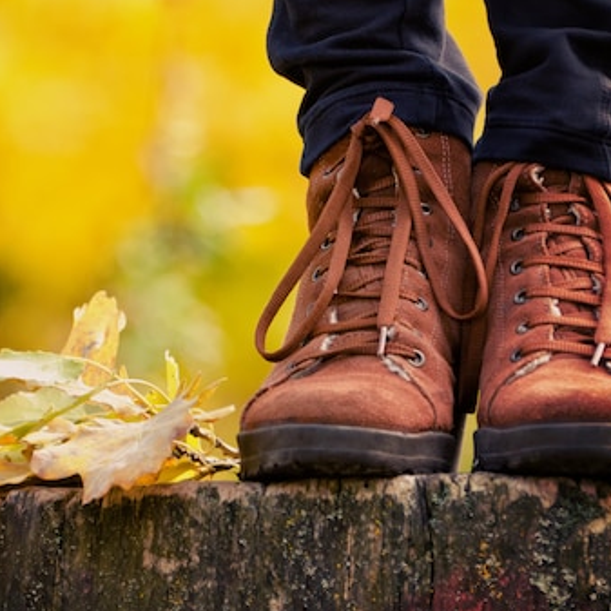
- In this picture, how far from the camera is the brown leather boot located at [368, 314] in centimeters? A rough figure will do. Number only.
= 101
- Looking at the picture, what's the actual width of the shoelace bow located at [387, 232] in centimeters? A rough figure will do. Number only.
= 12
- Can you tell how far the pile of leaves is from the camera in centimeters? A rough figure will do. Number only.
= 101
- How wide does the brown leather boot located at [368, 314] measure in centimeters? A rough figure will do. Number only.
= 9
- Please report the distance between the lens and the shoelace bow located at [387, 232]. In centimeters, please. A rough figure will do. Number only.
= 104
